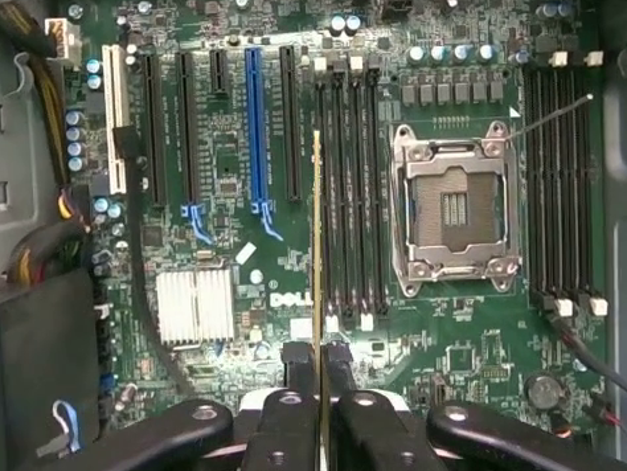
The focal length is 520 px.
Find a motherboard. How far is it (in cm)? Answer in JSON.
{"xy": [442, 78], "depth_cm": 31.1}
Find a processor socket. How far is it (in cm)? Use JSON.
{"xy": [454, 187], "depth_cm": 31.1}
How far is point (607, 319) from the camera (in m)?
0.32
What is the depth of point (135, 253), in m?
0.31
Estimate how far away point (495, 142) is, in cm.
30.8
